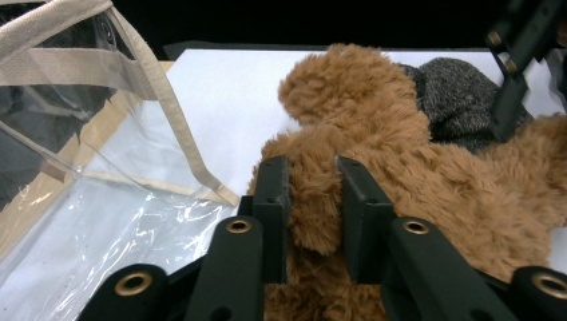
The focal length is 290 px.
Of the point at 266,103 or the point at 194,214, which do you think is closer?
the point at 194,214

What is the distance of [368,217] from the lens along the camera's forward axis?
7.5 centimetres

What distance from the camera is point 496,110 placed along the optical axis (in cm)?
18.1

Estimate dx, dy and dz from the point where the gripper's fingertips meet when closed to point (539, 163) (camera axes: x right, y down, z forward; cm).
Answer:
(14.4, -0.6, 6.0)

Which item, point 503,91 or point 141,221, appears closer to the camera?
point 503,91

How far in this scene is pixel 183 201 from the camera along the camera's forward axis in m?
0.291

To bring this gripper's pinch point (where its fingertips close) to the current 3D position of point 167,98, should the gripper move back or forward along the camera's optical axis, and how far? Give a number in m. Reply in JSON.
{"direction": "forward", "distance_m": 0.051}

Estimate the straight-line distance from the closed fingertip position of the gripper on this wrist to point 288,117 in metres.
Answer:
0.237

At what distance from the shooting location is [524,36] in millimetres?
172

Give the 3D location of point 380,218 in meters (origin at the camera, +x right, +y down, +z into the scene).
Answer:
(0.025, 0.015, 0.075)

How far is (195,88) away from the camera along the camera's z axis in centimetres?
41.0

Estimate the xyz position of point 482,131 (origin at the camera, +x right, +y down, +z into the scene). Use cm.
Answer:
(13.9, -2.0, 20.2)

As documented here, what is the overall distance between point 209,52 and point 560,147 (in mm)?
447

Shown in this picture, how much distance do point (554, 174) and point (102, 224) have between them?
36.7 centimetres

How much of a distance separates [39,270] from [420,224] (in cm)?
33.8

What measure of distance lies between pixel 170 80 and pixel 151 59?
0.305 meters

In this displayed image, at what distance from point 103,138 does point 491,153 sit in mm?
408

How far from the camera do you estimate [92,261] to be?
26.5 cm

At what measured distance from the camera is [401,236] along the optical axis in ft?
0.216

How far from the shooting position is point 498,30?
7.36 inches

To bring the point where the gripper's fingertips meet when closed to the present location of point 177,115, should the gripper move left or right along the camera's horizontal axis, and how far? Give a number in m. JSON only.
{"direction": "left", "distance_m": 0.073}

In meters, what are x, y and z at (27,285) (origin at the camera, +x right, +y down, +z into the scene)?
(-0.232, 0.113, 0.261)

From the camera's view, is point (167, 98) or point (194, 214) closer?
point (167, 98)

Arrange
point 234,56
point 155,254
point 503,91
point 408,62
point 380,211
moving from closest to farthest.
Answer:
point 380,211, point 503,91, point 155,254, point 408,62, point 234,56

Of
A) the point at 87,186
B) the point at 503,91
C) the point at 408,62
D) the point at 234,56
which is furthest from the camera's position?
the point at 234,56

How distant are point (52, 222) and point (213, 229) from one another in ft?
0.591

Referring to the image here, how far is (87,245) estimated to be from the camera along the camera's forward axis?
0.909 ft
